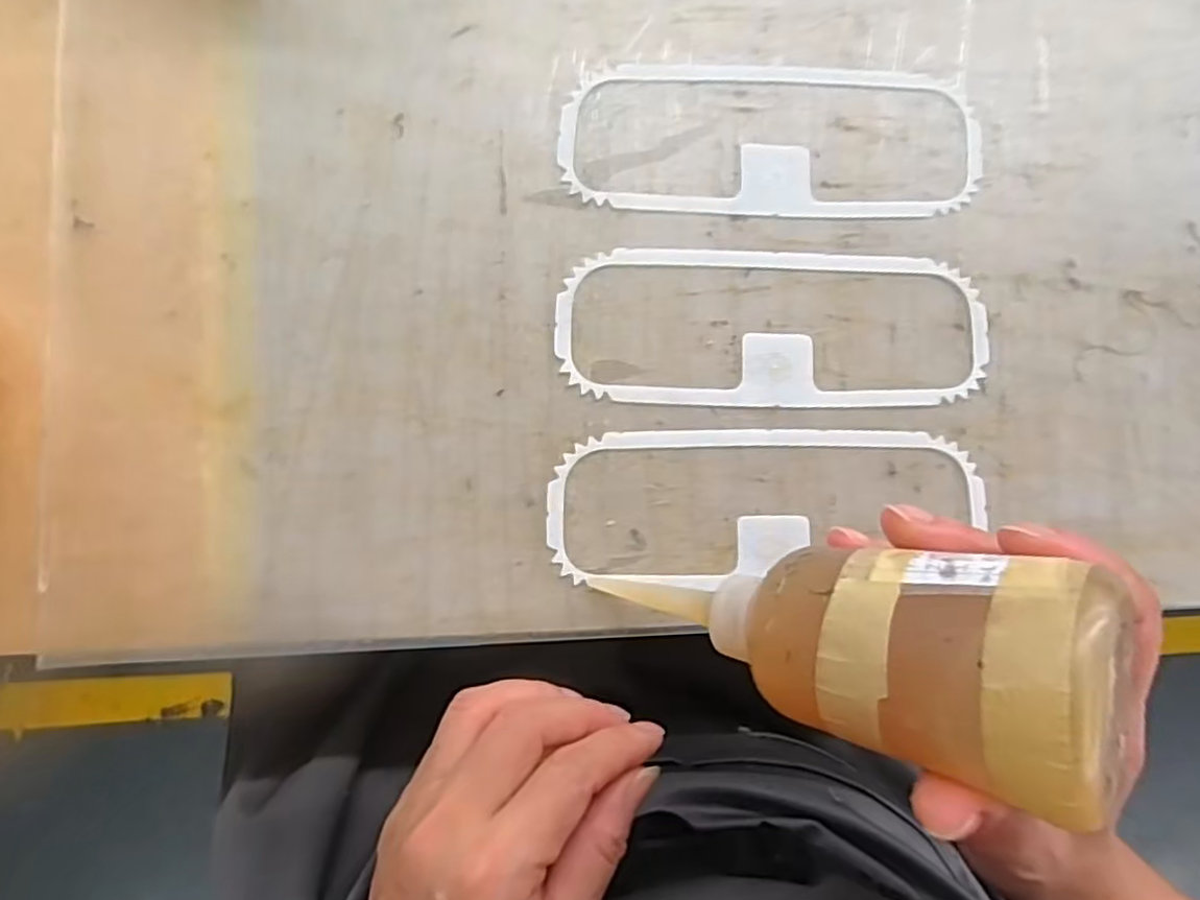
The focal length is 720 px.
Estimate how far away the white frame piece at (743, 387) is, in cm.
31.6
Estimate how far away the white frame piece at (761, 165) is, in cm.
32.0
